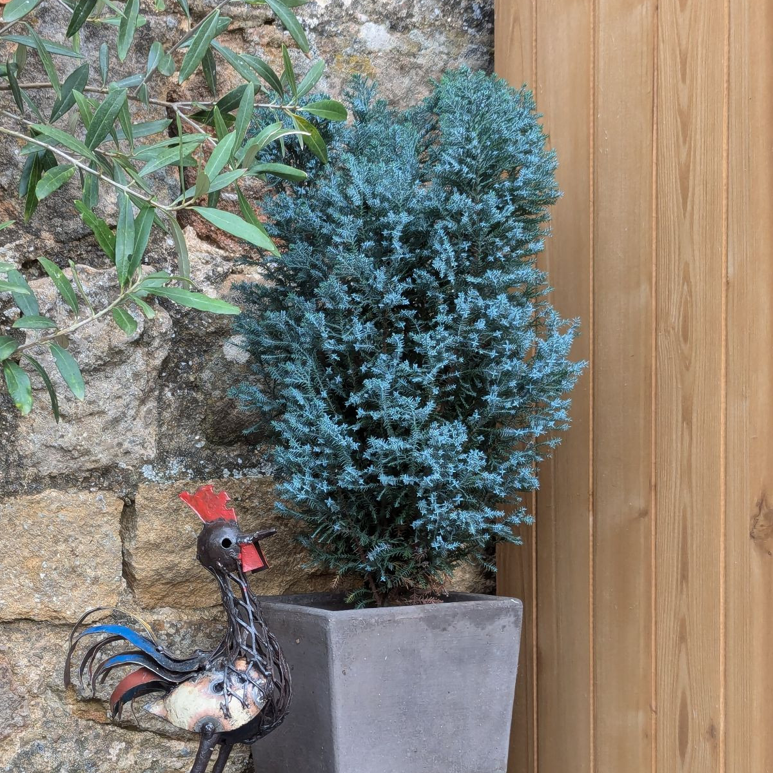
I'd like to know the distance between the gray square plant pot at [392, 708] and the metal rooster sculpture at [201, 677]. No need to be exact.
Looks like 14 cm.
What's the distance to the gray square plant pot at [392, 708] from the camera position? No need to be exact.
Its depth is about 118 cm.
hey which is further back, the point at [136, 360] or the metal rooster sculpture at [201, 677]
It would be the point at [136, 360].
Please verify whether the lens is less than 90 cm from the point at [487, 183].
no
